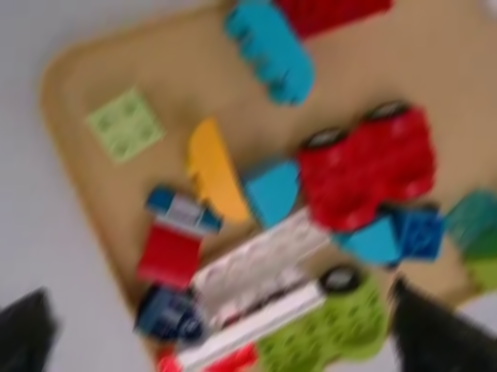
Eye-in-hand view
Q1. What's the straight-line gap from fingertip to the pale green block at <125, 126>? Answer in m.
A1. 0.142

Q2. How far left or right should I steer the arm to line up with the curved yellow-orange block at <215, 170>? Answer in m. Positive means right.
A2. -0.004

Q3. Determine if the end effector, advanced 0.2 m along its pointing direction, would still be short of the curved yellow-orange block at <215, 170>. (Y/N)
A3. N

